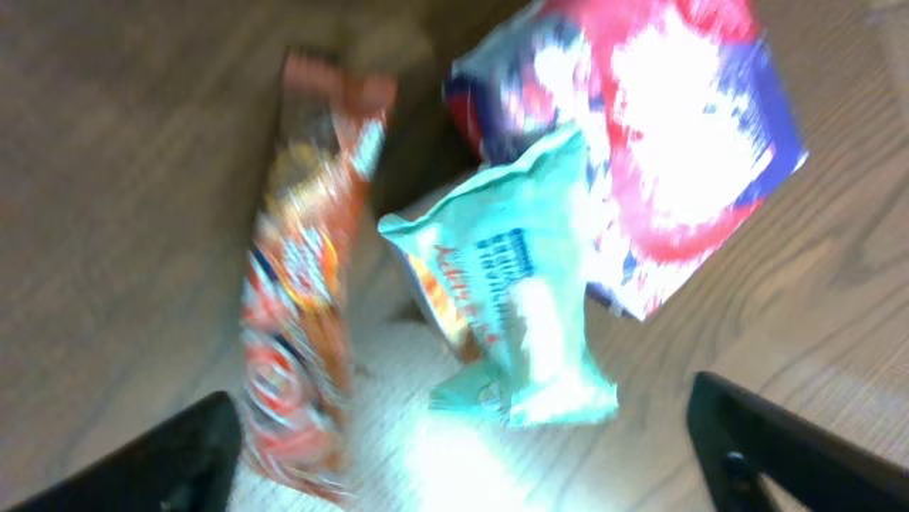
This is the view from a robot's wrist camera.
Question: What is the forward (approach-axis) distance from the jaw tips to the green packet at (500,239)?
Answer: About 82 millimeters.

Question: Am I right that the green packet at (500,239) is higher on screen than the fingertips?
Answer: Yes.

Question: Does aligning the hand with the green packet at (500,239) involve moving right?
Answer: yes

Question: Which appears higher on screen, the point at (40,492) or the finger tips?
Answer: The finger tips.

